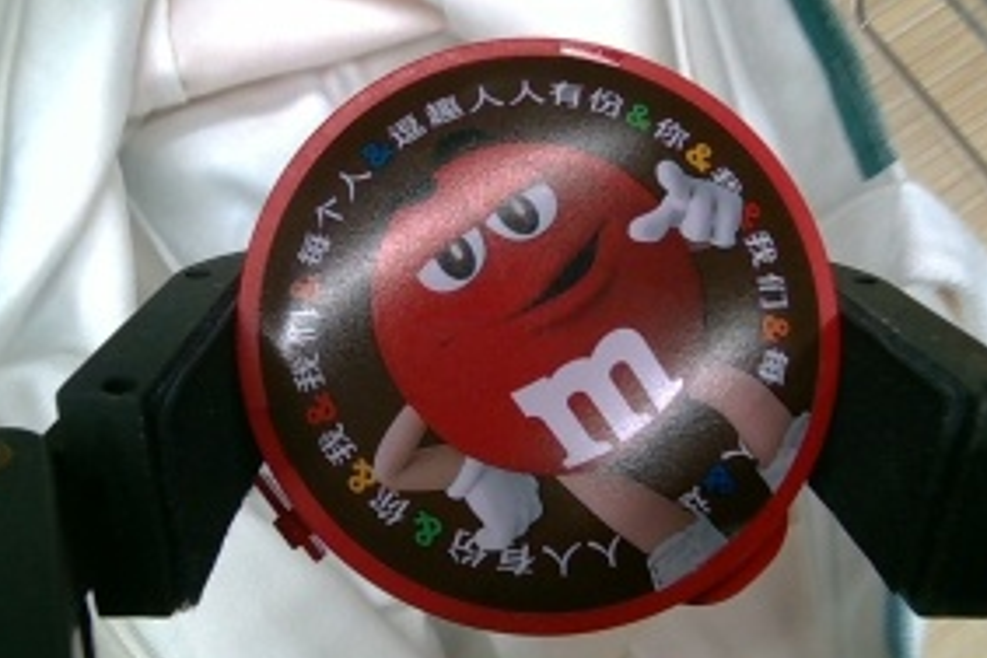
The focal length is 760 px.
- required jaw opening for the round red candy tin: 6 centimeters
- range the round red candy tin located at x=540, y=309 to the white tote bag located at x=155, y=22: 21 centimeters
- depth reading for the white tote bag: 24 centimeters
